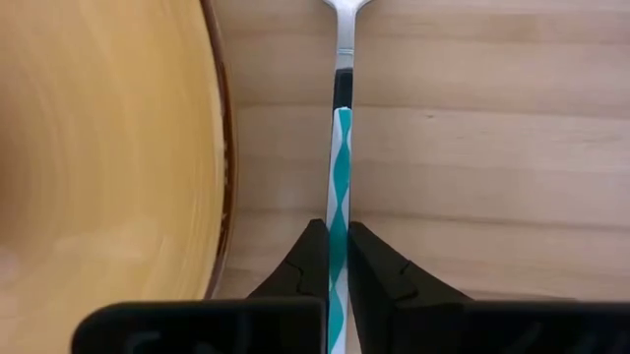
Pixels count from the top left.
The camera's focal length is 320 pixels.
Question: Estimate depth: the fork seen at (339, 147). Answer in a sentence.
Answer: In camera coordinates, the fork seen at (339, 147) has a depth of 4.1 inches.

Question: Is the separation between the spot at (252, 201) and the camera under 2.9 inches? Answer yes or no.
Answer: no

Question: Relative to the spot at (347, 260), how far back does the spot at (16, 276) sit? Answer in a sentence.
Answer: Along the depth axis, the spot at (16, 276) lies beyond the spot at (347, 260) by 1.4 inches.

Question: What's the z-distance of the spot at (377, 313) from the camera? Answer in a sentence.
Answer: The picture puts the spot at (377, 313) at a depth of 2.9 inches.

Question: Give the depth of the spot at (101, 146) relative to the camera. Answer in a sentence.
Answer: In this image, the depth of the spot at (101, 146) is roughly 4.6 inches.

Question: For the log: distance between the spot at (101, 146) and the spot at (347, 260)? Reply in plain English.
Answer: Straight-line distance, the spot at (101, 146) to the spot at (347, 260): 3.8 inches.

Question: how far away is the spot at (91, 254) from the camera in this shot
Answer in a sentence.
Answer: The picture puts the spot at (91, 254) at a depth of 5.0 inches.

Question: how far apart the spot at (377, 313) and the fork seen at (339, 147)
Answer in a sentence.
Answer: The Euclidean distance from the spot at (377, 313) to the fork seen at (339, 147) measures 2.0 inches.

